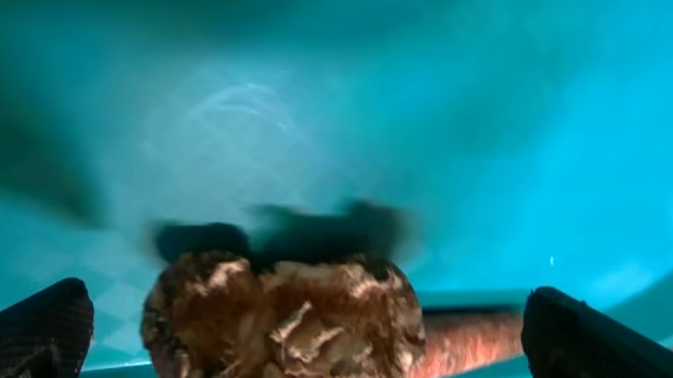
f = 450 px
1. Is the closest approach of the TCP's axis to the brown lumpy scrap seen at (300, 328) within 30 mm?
Yes
